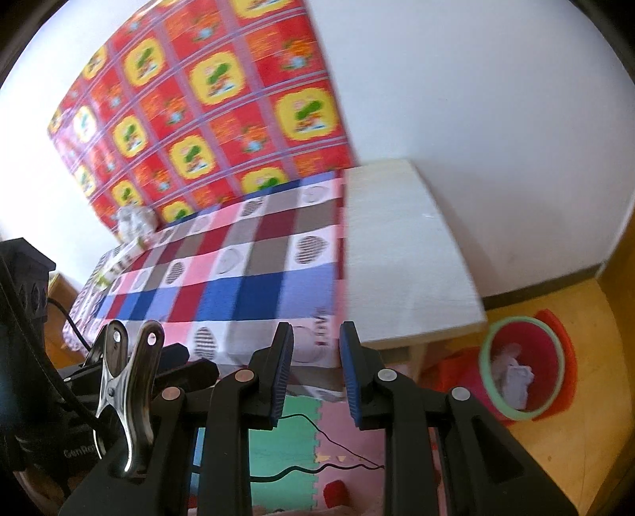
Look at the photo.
The spot at pixel x=443, y=150 vs the checked tablecloth located at x=246, y=277, which is nearer the lens?
The checked tablecloth located at x=246, y=277.
Need depth of the spot at pixel x=434, y=306 from the camera. In millimeters, please.
Roughly 247 millimeters.
In terms of distance from the camera, by what margin does the spot at pixel x=467, y=181 exceed the spot at pixel x=303, y=371? In millimeters, please.
Roughly 244 millimeters.
What distance is the spot at pixel x=269, y=132 from the camera at? In millimeters, please.
Roughly 460 millimeters.
Would the spot at pixel x=322, y=169 be more than 1000 millimeters from the camera in this shot? Answer yes or no.
No.
I need to know if the spot at pixel x=339, y=72 is closer than 640 millimeters to the camera. Answer yes or no.
Yes.
Length of the straight line joining the spot at pixel x=434, y=306 and the checked tablecloth located at x=246, y=277? In millimeters, please.
Roughly 269 millimeters.
